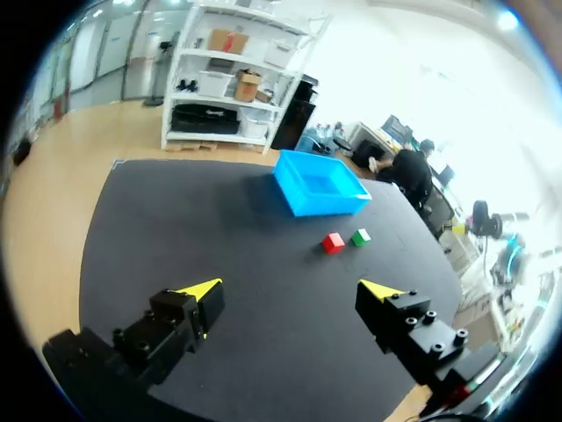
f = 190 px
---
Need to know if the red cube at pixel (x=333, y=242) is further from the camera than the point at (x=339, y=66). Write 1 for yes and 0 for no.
0

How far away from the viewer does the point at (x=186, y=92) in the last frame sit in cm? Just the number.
114.3

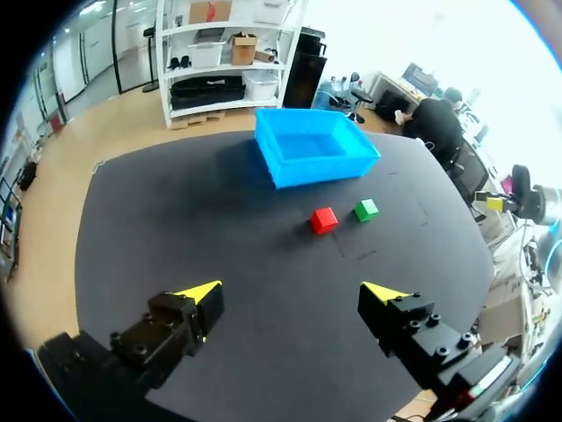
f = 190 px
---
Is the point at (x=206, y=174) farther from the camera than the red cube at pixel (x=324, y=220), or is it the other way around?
point at (x=206, y=174)

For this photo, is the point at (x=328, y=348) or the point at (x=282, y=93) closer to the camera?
point at (x=328, y=348)

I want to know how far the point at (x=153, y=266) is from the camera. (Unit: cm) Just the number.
22.5

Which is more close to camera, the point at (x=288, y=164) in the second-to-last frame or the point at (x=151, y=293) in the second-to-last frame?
point at (x=151, y=293) in the second-to-last frame

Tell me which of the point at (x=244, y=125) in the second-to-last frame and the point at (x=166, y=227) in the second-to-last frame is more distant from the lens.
point at (x=244, y=125) in the second-to-last frame

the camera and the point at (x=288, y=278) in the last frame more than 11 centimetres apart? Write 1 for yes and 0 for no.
1

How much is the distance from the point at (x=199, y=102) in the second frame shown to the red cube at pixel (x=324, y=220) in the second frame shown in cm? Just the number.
170.9

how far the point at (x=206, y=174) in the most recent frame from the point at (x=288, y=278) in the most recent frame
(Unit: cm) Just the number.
23.5

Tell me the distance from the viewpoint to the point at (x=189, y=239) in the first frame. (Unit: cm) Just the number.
26.9

